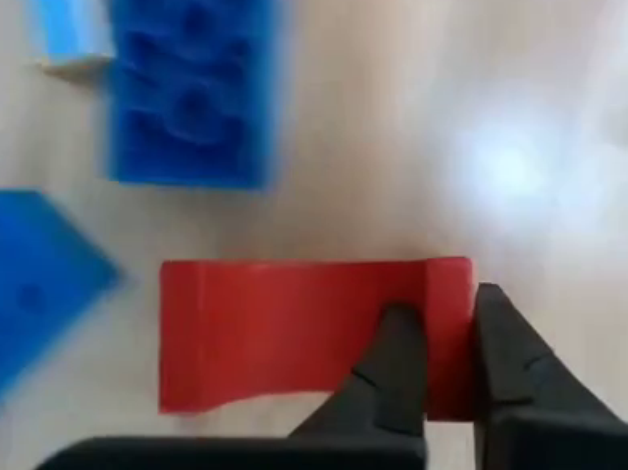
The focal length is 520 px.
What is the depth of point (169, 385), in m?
0.10
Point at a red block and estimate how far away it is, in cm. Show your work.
Position in the image: (302, 336)
Endpoints: (316, 390), (317, 262)
Size in pixels = sqrt((317 - 316)**2 + (390 - 262)**2) = 128 px
Actual size ~ 2.6 cm
Distance = focal length * actual size / size in pixels = 520 * 2.6 / 128 = 10.6 cm
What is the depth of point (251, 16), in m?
0.11
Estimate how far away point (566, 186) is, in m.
0.13
